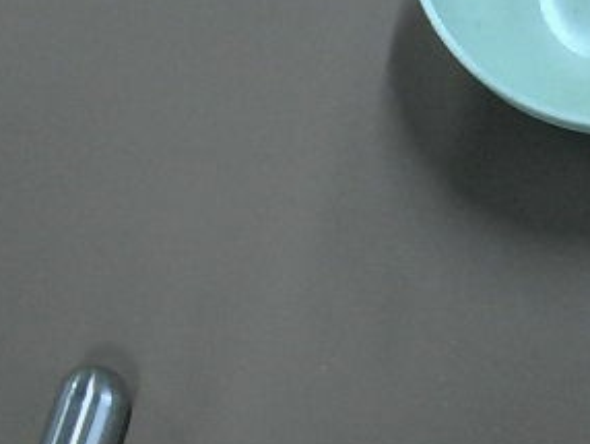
viewer distance to the point at [411, 376]:
12.7 inches.
estimated depth of the point at [164, 195]:
14.1 inches.
real distance the point at [141, 259] to the point at [430, 73]:
4.9 inches.
the point at [120, 62] z distance from camera:
14.6 inches.
the point at [430, 73] depth estimate:
13.4 inches.
the point at [141, 259] depth estimate:
14.0 inches.
line length the point at [120, 62] to the point at [403, 362]:
6.1 inches.
the point at [403, 362] z-depth:
12.7 inches.
